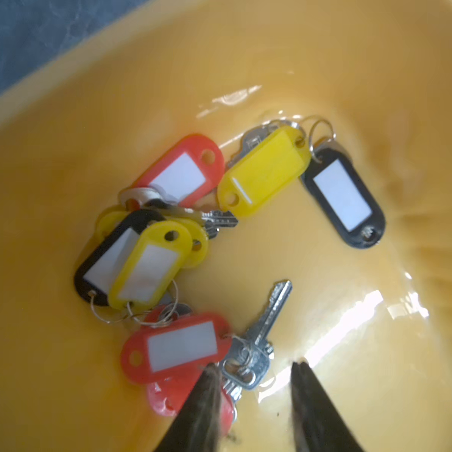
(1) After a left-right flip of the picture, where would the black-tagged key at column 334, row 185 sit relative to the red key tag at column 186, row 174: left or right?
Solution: left
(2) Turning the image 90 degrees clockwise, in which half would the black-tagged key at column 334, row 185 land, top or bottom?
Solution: bottom
